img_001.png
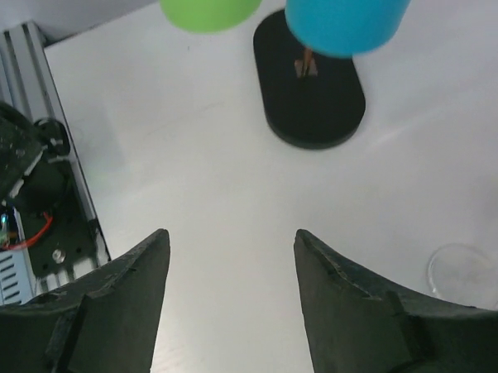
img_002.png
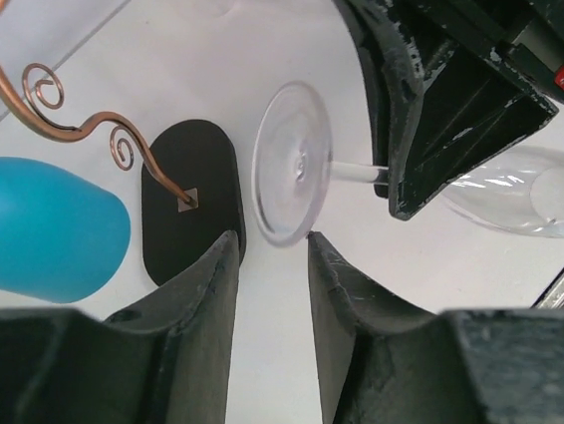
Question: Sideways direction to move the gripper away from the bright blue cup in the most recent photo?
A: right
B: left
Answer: A

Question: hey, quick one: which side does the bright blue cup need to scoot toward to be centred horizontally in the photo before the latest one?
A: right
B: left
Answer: B

